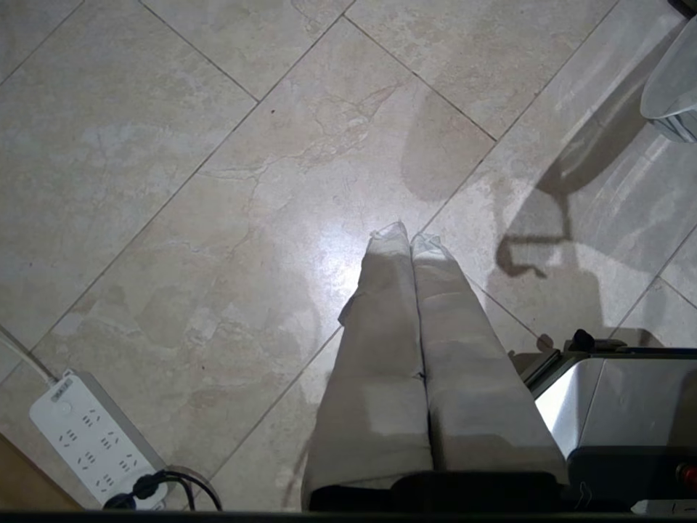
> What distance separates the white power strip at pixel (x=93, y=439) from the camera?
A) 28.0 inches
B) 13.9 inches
A
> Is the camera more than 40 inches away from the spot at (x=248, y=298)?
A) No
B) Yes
A
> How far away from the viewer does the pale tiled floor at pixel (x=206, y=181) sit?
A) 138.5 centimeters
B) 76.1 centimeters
B
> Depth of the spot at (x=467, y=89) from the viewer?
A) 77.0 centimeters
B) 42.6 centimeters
A
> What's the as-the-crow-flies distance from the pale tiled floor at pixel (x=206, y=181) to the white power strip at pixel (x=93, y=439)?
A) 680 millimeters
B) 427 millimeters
B
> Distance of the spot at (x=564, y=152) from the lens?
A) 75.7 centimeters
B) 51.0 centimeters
A
